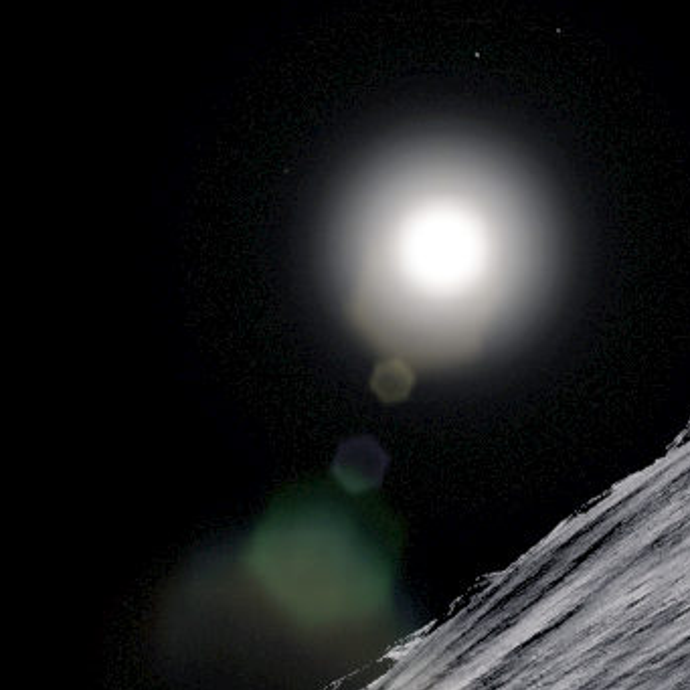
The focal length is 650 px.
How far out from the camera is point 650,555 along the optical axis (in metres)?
31.6

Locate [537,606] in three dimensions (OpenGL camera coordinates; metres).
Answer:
(14.92, -20.54, -46.96)

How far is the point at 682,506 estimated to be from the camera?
38.4 metres

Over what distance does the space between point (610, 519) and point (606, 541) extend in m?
10.7

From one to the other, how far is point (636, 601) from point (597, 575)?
633 inches

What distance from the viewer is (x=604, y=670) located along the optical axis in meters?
17.7

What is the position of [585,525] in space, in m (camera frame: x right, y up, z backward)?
(27.52, -21.14, -70.02)

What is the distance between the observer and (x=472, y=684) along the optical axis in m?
34.5

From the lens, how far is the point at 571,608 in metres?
34.4

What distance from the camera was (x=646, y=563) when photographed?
3032cm

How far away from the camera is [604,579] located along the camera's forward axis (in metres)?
35.4

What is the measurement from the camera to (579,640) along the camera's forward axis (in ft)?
80.9

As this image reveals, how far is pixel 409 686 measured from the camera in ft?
188

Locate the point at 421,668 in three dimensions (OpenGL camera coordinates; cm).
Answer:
(827, -3475, -6418)
